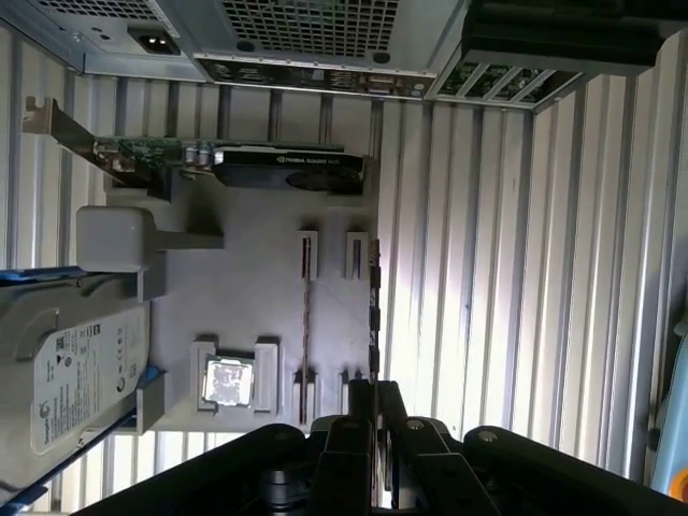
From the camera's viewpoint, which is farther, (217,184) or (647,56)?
(217,184)

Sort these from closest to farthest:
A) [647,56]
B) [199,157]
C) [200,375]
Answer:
[647,56]
[199,157]
[200,375]

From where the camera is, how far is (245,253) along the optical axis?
0.322m

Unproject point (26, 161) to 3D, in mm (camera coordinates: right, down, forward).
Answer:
(-242, -76, 318)

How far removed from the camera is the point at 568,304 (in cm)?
33.8

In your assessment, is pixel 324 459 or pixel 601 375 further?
pixel 601 375

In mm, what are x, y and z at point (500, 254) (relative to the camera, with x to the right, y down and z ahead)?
(122, -7, 334)

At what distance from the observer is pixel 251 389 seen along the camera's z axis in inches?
12.48

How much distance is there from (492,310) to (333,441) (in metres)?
0.259

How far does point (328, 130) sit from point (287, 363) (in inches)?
7.14

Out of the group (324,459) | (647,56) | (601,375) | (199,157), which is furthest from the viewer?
(601,375)

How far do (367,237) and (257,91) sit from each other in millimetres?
139

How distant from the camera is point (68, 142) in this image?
213mm

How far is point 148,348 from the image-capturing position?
323 millimetres

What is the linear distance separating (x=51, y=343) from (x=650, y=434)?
428mm

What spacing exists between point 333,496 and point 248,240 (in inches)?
10.14

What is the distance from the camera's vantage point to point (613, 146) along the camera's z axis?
0.333 metres

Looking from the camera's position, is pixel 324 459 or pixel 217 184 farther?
pixel 217 184

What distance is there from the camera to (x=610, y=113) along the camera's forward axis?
1.087ft

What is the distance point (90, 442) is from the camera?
0.255 meters

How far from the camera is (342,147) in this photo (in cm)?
25.1

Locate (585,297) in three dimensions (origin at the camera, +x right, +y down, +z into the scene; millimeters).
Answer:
(193, 28, 338)

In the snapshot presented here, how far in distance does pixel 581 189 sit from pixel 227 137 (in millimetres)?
279
